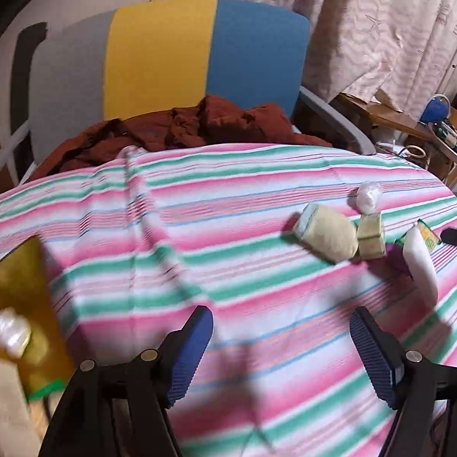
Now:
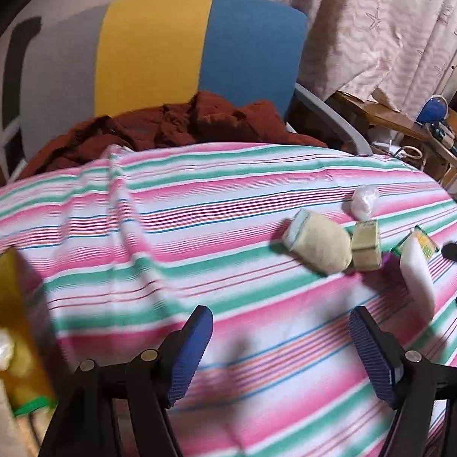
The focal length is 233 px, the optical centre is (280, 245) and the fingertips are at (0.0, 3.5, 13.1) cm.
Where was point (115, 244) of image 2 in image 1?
[136, 235]
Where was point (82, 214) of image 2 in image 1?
[102, 208]
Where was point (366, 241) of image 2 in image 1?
[370, 231]
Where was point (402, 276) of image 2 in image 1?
[406, 264]
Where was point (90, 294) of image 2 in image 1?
[112, 280]
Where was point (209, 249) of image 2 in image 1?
[225, 239]
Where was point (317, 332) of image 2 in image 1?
[326, 314]
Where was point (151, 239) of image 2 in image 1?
[171, 230]
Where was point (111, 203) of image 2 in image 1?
[130, 198]
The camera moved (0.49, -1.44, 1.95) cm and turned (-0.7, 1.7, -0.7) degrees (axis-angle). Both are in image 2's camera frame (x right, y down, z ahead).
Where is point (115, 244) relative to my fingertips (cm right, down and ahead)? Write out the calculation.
Same point in image 1: (136, 235)
Lens distortion: too large to triangulate
Depth ≈ 19.2 cm
Right of the camera ≈ -16.7 cm
Down from the camera ≈ -0.1 cm
From the fingertips = (right, down, depth) − fingertips = (-16.7, -0.1, 19.2) − (0.0, 3.5, 13.1) = (-16.7, -3.6, 6.1) cm
Between the fingers? no
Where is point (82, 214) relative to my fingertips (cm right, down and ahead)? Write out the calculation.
Same point in image 1: (102, 208)
Lens distortion: too large to triangulate
Depth ≈ 19.8 cm
Right of the camera ≈ -23.3 cm
Down from the camera ≈ -3.7 cm
From the fingertips = (right, down, depth) − fingertips = (-23.3, -3.7, 19.8) − (0.0, 3.5, 13.1) = (-23.3, -7.2, 6.7) cm
Between the fingers? no
